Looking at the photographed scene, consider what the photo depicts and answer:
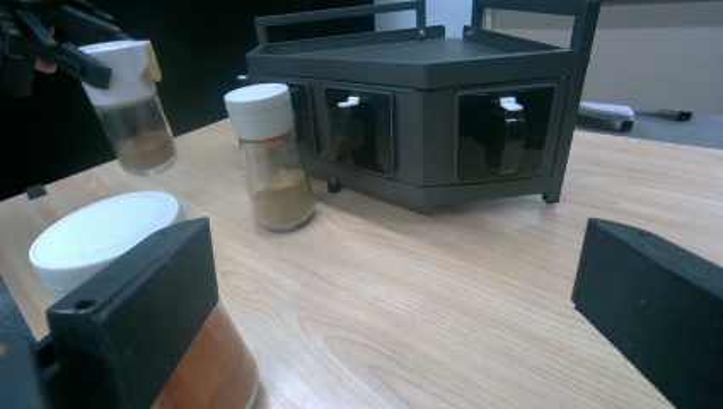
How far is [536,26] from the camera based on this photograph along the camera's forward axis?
59.04 inches

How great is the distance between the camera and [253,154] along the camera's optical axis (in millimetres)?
350

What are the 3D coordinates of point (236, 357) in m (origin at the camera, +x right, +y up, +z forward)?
(-0.068, -0.083, 0.203)

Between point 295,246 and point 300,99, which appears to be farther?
point 300,99

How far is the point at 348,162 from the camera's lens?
0.402 m

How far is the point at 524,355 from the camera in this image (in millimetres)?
240

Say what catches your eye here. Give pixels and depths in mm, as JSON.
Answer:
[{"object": "orange-powder jar", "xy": [215, 367], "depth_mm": 186}]

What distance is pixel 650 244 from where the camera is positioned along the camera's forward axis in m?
0.071

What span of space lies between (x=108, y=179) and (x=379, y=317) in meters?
0.507

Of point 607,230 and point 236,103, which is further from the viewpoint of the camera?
point 236,103

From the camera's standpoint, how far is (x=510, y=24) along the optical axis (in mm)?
1564

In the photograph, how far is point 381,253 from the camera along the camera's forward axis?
348 mm

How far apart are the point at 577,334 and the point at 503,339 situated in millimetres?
49

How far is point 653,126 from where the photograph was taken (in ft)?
5.890

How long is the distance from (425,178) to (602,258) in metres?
0.277

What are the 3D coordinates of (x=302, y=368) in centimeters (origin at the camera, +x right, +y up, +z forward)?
(-3.8, -11.0, 24.9)

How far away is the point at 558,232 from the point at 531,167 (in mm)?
65

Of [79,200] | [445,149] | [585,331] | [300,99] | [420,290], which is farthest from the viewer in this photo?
[79,200]
